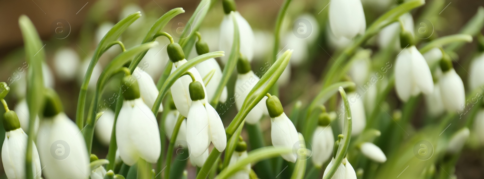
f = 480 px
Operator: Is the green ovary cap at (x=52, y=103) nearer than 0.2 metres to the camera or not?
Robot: yes
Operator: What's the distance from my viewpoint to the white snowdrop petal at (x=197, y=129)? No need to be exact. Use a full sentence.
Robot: The range from the camera to the white snowdrop petal at (x=197, y=129) is 0.13 metres.
